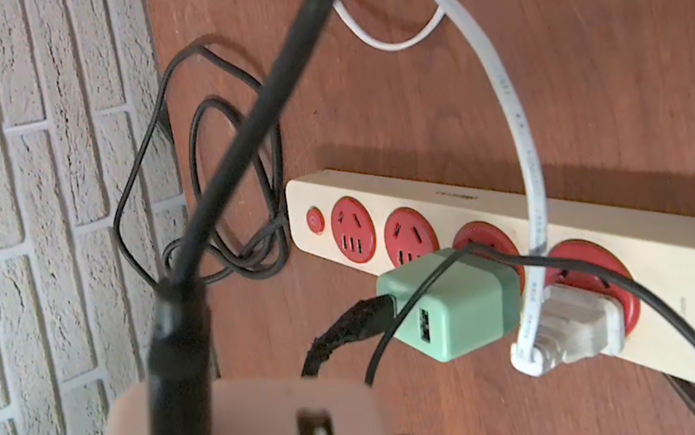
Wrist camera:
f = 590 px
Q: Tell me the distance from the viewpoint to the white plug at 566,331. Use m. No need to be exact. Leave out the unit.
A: 0.23
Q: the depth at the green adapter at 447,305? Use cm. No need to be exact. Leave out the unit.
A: 24
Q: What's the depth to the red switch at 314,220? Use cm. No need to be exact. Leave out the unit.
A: 37
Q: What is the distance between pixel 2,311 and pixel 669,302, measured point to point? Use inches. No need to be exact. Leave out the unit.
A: 23
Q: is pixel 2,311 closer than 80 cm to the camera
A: yes
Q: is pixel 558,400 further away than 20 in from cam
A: no
